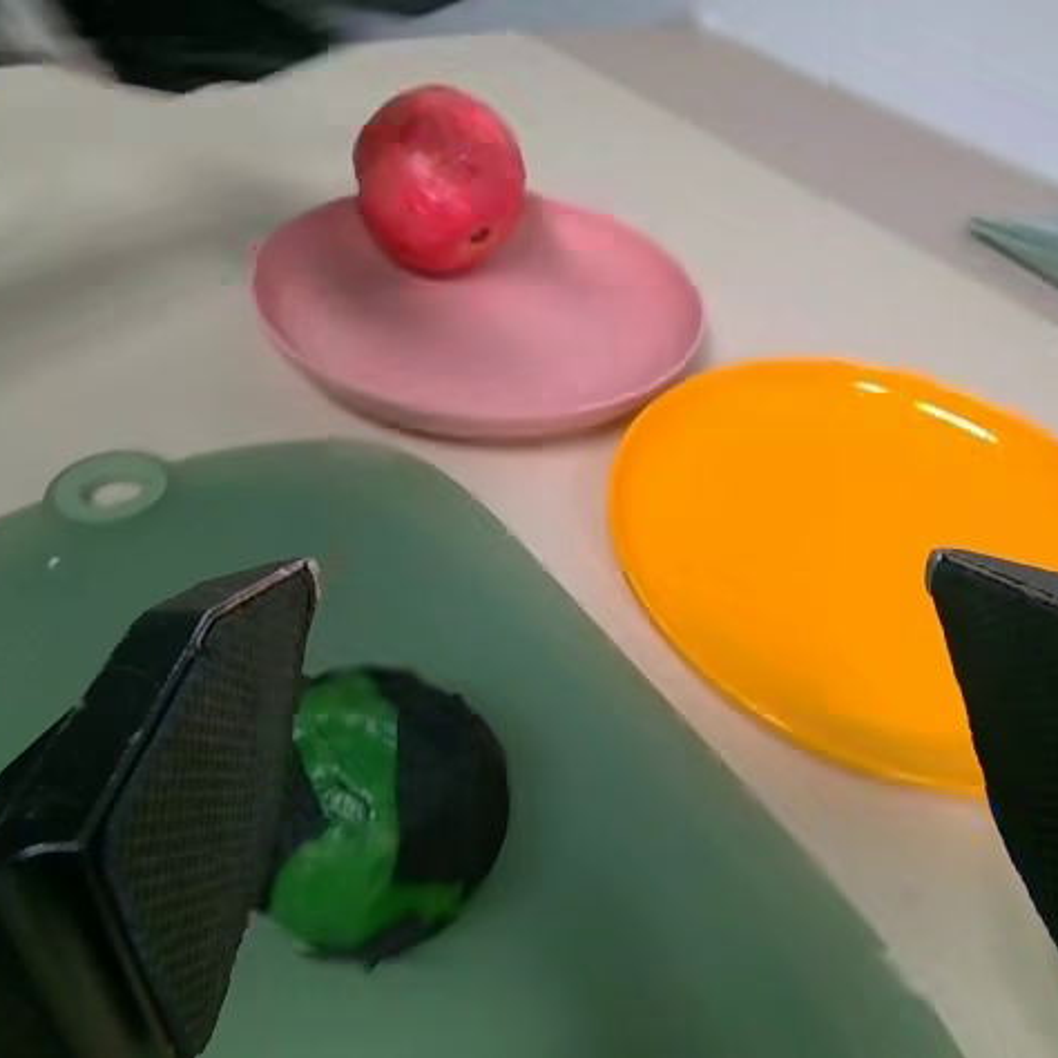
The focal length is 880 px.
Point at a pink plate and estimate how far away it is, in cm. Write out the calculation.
Pixel: (574, 324)
Opposite edges: (264, 321), (702, 316)
Apparent span = sqrt((702 - 264)^2 + (321 - 316)^2) = 438 px
Actual span: about 19.2 cm
Depth = focal length * actual span / apparent span = 880 * 19.2 / 438 = 38.6 cm
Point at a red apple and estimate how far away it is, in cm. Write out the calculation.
Pixel: (440, 172)
Opposite edges: (374, 116), (500, 242)
Apparent span = sqrt((500 - 374)^2 + (242 - 116)^2) = 178 px
Actual span: about 7.7 cm
Depth = focal length * actual span / apparent span = 880 * 7.7 / 178 = 38.1 cm
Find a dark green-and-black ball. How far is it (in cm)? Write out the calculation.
Pixel: (396, 824)
Opposite edges: (374, 963), (415, 676)
Apparent span = sqrt((415 - 374)^2 + (963 - 676)^2) = 290 px
Actual span: about 5.9 cm
Depth = focal length * actual span / apparent span = 880 * 5.9 / 290 = 17.9 cm
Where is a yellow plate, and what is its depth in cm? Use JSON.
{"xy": [789, 492], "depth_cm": 34.5}
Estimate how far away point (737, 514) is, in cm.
33.3
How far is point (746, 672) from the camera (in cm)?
27.6
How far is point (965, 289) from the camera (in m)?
0.502
